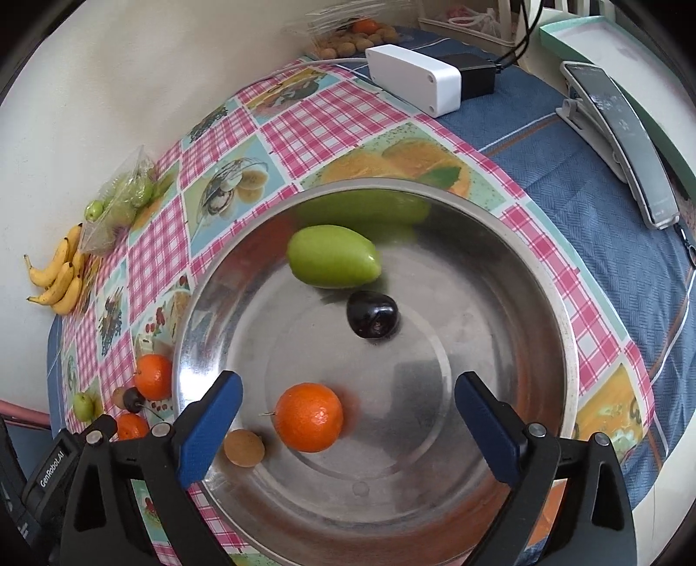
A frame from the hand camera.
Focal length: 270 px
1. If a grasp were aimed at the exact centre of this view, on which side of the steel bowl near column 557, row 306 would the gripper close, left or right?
left
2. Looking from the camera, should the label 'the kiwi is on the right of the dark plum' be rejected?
yes
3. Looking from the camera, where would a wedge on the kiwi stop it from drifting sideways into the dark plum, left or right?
right
